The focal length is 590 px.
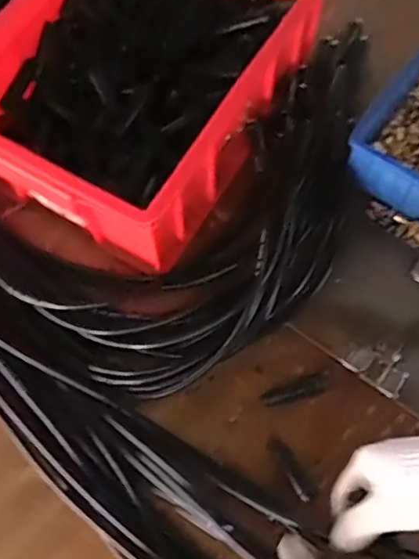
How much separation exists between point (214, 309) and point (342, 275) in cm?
15.9

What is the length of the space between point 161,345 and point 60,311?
122 millimetres

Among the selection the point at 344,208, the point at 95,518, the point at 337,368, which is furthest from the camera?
the point at 344,208

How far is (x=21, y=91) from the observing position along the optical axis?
757mm

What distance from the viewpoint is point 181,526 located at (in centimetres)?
59.0

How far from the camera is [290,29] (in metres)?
0.728

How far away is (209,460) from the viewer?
621mm

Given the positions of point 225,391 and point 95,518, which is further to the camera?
point 225,391

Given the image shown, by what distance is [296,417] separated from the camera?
2.141 ft

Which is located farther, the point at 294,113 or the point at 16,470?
the point at 294,113

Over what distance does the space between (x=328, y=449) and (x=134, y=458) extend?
0.700ft

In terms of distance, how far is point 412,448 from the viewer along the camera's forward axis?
47.5cm

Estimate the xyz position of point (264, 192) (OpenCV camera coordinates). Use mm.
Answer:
(66, -103, 726)

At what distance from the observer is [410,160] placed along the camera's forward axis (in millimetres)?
761

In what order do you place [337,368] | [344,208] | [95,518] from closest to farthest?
[95,518] → [337,368] → [344,208]

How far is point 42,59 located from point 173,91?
0.593 feet

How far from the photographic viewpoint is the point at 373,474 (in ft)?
1.569

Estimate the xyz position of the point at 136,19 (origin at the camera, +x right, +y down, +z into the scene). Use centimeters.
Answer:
(-9.7, -34.2, 82.0)

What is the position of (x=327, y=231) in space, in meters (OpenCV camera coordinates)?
(0.144, -0.057, 0.733)

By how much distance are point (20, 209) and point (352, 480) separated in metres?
0.507

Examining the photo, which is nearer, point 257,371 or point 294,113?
point 257,371

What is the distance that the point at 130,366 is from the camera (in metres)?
0.663

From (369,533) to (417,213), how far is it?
40.1cm
